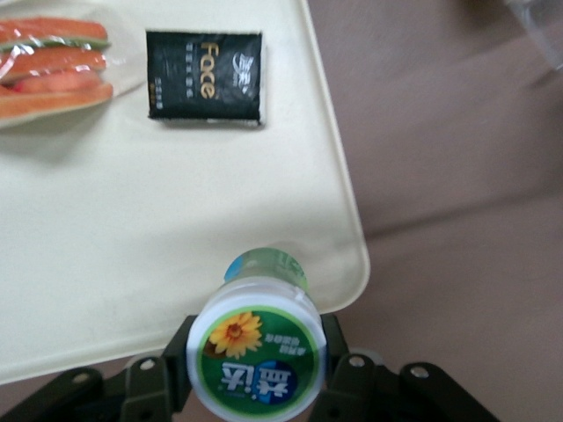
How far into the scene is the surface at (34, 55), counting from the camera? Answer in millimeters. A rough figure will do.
188 millimetres
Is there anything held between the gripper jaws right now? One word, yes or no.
Yes
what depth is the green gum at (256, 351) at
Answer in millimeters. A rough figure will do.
128 millimetres
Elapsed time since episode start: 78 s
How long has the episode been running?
78 seconds
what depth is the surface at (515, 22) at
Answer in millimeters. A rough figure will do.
217 millimetres
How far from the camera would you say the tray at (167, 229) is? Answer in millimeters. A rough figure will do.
256 millimetres
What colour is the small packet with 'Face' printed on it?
The packet is black with gold lettering.
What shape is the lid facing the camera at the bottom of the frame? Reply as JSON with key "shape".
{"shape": "round"}
